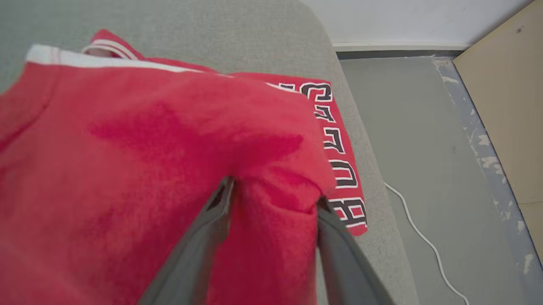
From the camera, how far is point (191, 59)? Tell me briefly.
21.8 cm from the camera.
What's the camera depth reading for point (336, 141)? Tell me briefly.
22.8 cm.
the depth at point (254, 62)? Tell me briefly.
That's 23.6 cm.
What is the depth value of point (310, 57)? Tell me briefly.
Somewhere near 26.2 cm.
